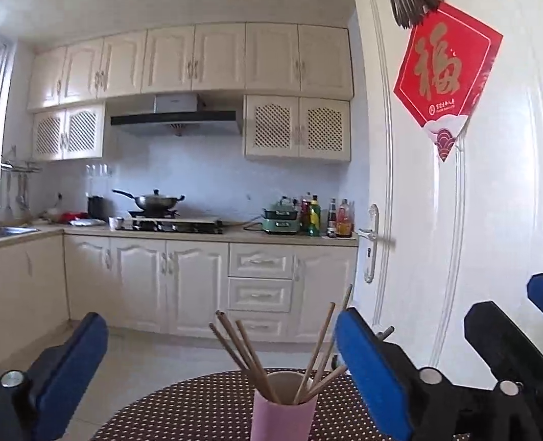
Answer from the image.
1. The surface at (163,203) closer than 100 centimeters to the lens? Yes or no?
no
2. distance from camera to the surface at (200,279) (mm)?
1910 millimeters
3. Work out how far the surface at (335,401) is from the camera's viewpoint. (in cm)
47.4 centimeters
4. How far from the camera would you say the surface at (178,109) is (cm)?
200.8 centimeters
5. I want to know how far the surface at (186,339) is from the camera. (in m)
1.958 meters
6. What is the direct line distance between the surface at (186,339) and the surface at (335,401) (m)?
1.700 meters
